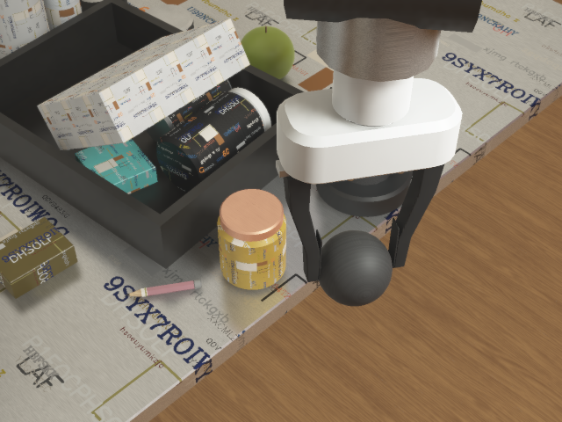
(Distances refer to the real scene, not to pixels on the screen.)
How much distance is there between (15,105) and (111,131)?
32.2 cm

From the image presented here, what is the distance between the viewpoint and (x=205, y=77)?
1.110 metres

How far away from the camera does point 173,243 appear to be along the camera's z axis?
1063 millimetres

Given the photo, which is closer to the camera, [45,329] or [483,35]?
[45,329]

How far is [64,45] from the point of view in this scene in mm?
1314

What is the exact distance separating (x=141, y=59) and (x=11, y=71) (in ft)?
0.799

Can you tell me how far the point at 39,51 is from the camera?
50.39 inches

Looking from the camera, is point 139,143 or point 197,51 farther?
point 139,143

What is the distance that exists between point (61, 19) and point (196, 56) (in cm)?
33.8

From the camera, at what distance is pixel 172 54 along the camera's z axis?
107.7cm

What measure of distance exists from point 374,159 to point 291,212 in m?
0.075

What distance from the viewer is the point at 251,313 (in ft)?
3.382

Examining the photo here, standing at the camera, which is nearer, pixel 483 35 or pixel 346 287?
pixel 346 287

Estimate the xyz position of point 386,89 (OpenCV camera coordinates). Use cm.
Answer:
(6.3, -7.2, 52.9)

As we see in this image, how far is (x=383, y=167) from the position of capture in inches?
22.24

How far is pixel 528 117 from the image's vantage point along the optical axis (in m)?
1.306

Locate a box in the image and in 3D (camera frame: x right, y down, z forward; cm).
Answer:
[119, 165], at (-21.0, -5.9, 116.1)

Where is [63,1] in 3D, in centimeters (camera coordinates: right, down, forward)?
(-32.0, -30.9, 131.4)
